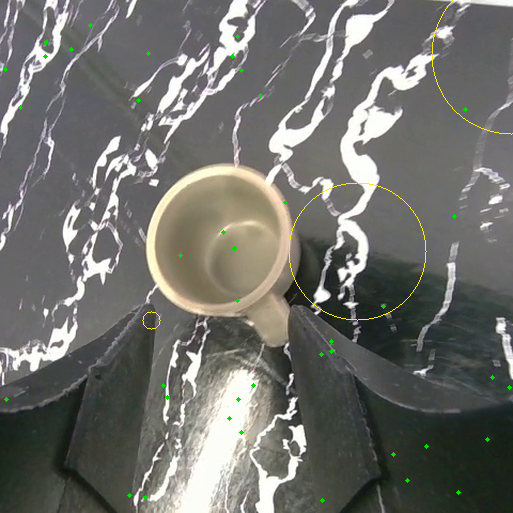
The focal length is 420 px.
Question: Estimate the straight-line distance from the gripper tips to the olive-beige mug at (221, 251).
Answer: 8.7cm

